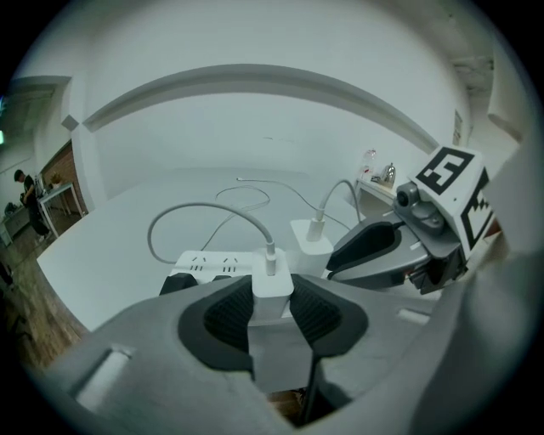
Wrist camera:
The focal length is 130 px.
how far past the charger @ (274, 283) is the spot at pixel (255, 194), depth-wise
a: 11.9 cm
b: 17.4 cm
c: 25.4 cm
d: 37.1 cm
d
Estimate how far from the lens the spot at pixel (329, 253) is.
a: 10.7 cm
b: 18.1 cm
a
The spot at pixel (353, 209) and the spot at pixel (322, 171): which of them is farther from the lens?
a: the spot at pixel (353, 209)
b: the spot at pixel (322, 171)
b
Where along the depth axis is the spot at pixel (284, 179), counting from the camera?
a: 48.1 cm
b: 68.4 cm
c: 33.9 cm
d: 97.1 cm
b
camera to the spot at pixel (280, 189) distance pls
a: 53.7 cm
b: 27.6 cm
a
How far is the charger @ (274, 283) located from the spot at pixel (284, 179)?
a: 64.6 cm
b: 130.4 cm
a
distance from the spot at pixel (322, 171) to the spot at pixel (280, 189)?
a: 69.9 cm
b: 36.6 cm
a
